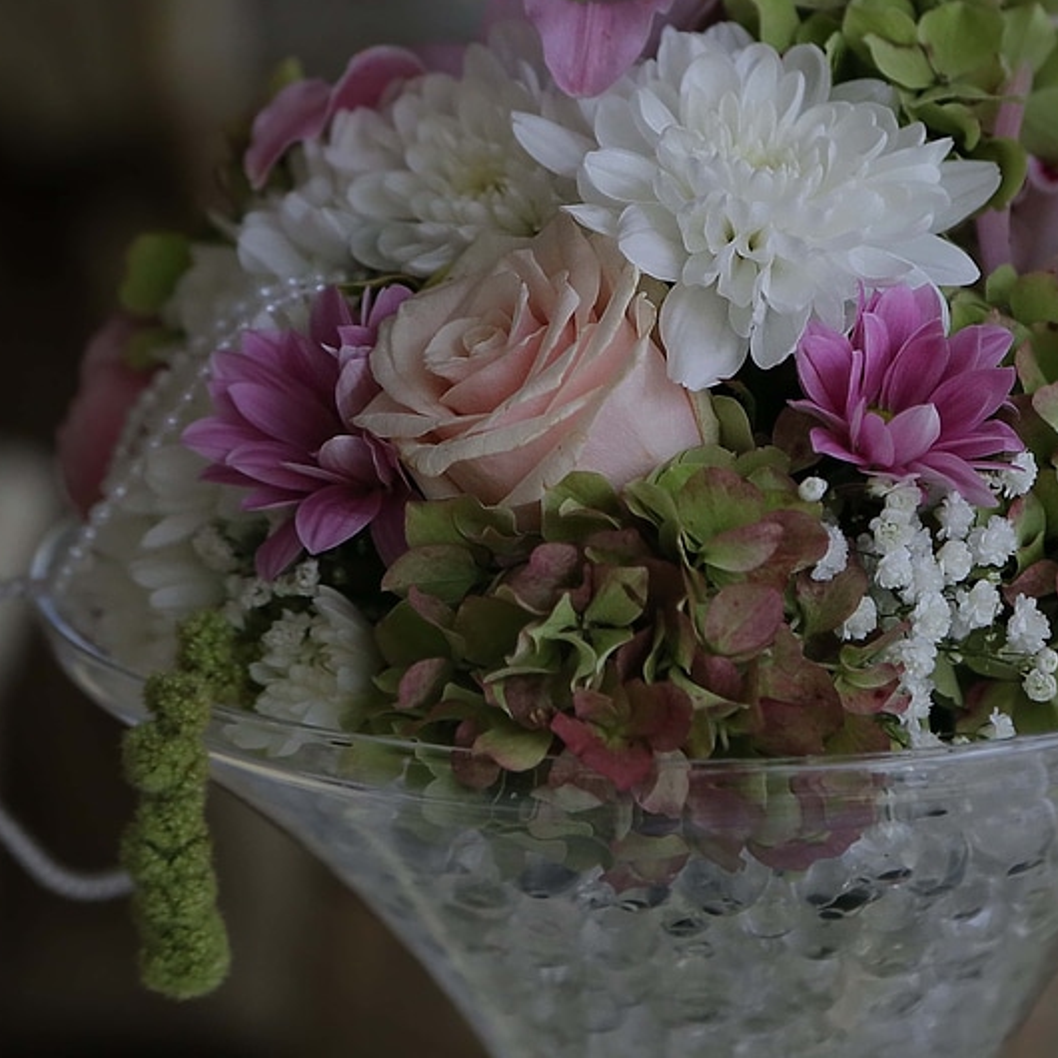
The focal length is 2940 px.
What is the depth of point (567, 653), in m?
0.486
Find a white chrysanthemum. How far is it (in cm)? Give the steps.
Position in the image: (759, 192)
Opposite edges: (524, 144), (971, 260)
Size in pixels = √((971 - 524)² + (260 - 144)²) = 462 px
Physical size ≈ 7.9 cm
Distance = focal length · physical size / size in pixels = 2940 · 7.9 / 462 = 50.3 cm
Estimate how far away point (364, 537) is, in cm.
51.9
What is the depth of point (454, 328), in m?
0.497
